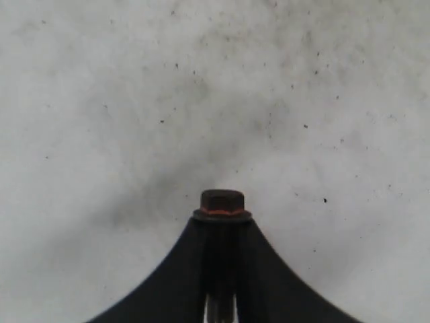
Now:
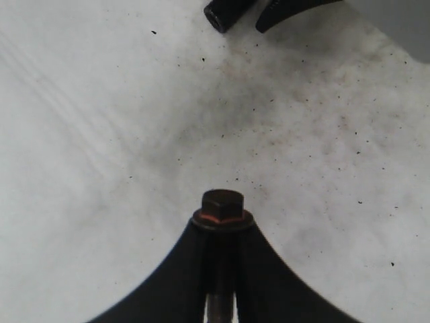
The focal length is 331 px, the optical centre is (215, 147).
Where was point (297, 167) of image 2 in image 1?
[249, 73]
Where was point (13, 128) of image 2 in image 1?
out of view
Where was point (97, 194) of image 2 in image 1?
out of view
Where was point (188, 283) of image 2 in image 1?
on the gripper
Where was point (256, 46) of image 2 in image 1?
out of view
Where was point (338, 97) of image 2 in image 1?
[309, 11]
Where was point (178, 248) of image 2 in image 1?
on the gripper
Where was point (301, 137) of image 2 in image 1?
[261, 42]
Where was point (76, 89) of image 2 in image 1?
out of view
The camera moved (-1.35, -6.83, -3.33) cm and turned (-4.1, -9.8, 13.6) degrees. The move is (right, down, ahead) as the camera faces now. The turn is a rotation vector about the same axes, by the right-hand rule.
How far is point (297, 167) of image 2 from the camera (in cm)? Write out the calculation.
Same point in image 1: (249, 73)
Lens distortion: small
Corrected for the turn = (249, 73) rotated by (4.1, 9.8, -13.6) degrees = (286, 32)
Disparity in y = 32 - 167 = -135 px
Pixels from centre = 32 - 147 = -115 px
Depth = (focal length * move down - pixels from centre * move ahead) / disparity = (331 * (-6.83) - (-115) * (-3.33)) / (-135) = (-2260.73 - 382.95) / (-135) = -2643.68 / (-135) = 19.6 cm
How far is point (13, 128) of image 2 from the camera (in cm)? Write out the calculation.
Same point in image 1: out of view, so can't triangulate
Depth by eye ≈ 20.0 cm
